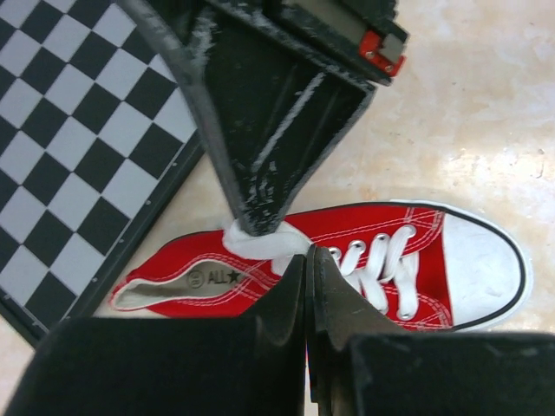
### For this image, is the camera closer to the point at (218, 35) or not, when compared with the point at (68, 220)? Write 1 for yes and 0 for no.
1

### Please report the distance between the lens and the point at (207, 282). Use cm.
23.8

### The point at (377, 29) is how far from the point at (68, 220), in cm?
28.9

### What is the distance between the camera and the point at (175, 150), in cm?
29.9

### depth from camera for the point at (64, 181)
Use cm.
32.2

